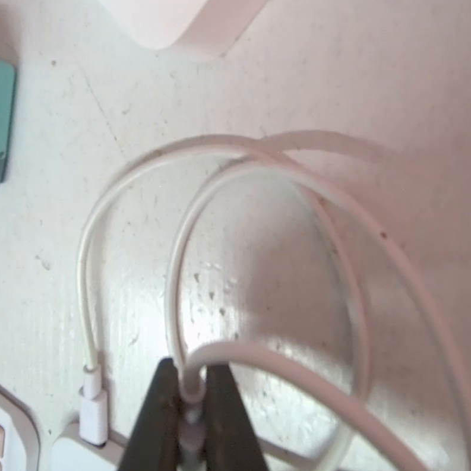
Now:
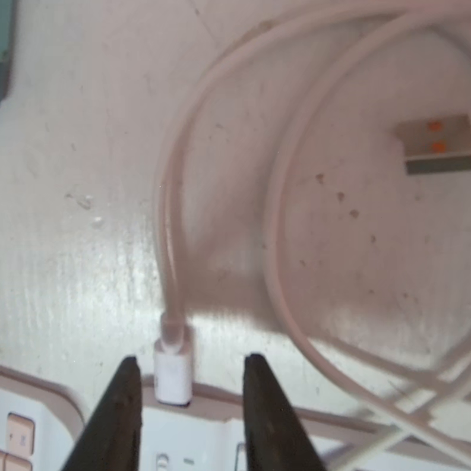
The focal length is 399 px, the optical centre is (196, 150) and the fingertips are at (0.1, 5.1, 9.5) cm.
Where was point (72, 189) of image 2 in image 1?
[39, 252]
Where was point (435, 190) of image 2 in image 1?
[280, 305]
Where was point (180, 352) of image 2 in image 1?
[95, 399]
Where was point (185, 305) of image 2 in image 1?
[105, 362]
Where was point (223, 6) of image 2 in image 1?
[131, 136]
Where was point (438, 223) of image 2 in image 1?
[285, 334]
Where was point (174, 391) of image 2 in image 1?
[91, 431]
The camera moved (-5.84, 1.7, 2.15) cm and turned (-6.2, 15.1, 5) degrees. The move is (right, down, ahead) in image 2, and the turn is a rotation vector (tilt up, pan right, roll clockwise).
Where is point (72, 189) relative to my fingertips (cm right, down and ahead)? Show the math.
In image 1: (39, 252)
Lens distortion: small
Without the rotation = (39, 252) rotated by (6.2, -15.1, -5) degrees = (-84, 239)
Parallax in x = -84 - 72 = -156 px
Pixels from centre = -84 - 196 = -280 px
Depth = (focal length * move right - pixels from centre * move ahead) / parallax = (399 * (-5.84) - (-280) * 2.15) / (-156) = (-2330.16 - (-602)) / (-156) = -1728.16 / (-156) = 11.1 cm
Right of the camera = (x - centre x) * depth / focal length = (72 - 196) * 11.1 / 399 = -3.4 cm
Down from the camera = (y - centre y) * depth / focal length = (189 - 150) * 11.1 / 399 = 1.1 cm
Offset = (right, down, depth) - fingertips = (-3.4, 1.1, 11.1) - (0.1, 5.1, 9.5) = (-3.5, -4.0, 1.6) cm
Between the fingers? no
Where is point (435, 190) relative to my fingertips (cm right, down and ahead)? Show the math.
In image 1: (280, 305)
Lens distortion: small
Without the rotation = (280, 305) rotated by (6.2, -15.1, -5) degrees = (183, 251)
Parallax in x = 183 - 435 = -252 px
Pixels from centre = 183 - 196 = -13 px
Depth = (focal length * move right - pixels from centre * move ahead) / parallax = (399 * (-5.84) - (-13) * 2.15) / (-252) = (-2330.16 - (-27.95)) / (-252) = -2302.21 / (-252) = 9.1 cm
Right of the camera = (x - centre x) * depth / focal length = (435 - 196) * 9.1 / 399 = 5.5 cm
Down from the camera = (y - centre y) * depth / focal length = (190 - 150) * 9.1 / 399 = 0.9 cm
Offset = (right, down, depth) - fingertips = (5.5, 0.9, 9.1) - (0.1, 5.1, 9.5) = (5.4, -4.2, -0.4) cm
Between the fingers? no
